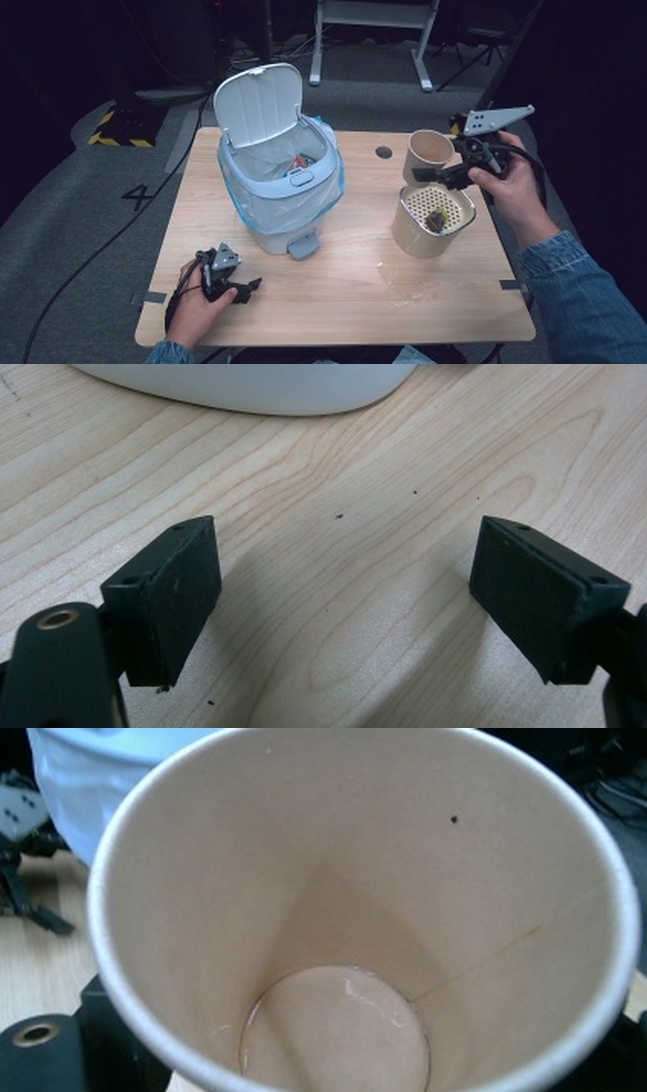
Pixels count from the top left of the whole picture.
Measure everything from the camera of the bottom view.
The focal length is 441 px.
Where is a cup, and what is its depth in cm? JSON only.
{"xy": [360, 913], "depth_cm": 14.3}
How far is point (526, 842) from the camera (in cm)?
8.4
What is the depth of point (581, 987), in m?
0.061
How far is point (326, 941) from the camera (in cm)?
15.6
